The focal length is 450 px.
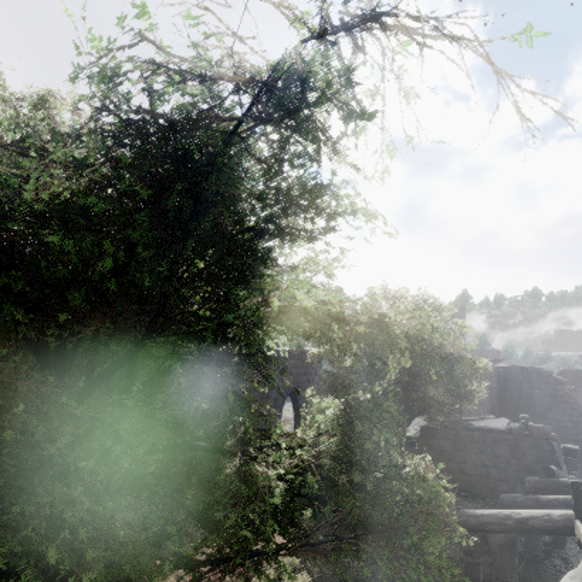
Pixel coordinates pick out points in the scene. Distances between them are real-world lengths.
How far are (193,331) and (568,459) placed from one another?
19208mm

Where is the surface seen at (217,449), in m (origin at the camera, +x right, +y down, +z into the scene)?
(-0.65, 1.40, 3.78)

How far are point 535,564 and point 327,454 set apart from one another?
11.7 m

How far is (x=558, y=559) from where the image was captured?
12.7 meters

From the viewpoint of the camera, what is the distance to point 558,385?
107 ft

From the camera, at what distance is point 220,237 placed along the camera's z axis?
8.56 ft

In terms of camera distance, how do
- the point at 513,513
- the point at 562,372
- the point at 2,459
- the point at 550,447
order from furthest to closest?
the point at 562,372 > the point at 550,447 > the point at 513,513 > the point at 2,459

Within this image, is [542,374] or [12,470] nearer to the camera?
[12,470]

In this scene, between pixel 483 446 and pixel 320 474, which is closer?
pixel 320 474

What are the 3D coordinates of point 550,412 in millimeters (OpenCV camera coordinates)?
(18147, 8836, 32698)

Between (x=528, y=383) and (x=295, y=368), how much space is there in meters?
19.0

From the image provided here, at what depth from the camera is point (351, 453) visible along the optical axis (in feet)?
13.8

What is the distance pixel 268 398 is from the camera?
70.9 feet

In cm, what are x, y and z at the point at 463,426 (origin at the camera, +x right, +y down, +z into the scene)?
(645, 525, 1719)

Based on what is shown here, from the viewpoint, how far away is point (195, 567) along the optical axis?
3.12 m

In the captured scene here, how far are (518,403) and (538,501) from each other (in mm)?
26668

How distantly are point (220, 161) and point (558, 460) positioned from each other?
17.3 meters

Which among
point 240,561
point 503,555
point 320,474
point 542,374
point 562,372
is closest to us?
point 240,561

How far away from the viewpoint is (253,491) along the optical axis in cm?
350

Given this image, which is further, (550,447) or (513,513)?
(550,447)

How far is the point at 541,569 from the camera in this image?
12.0 meters

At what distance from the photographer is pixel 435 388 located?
623 inches

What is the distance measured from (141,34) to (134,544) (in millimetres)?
3189
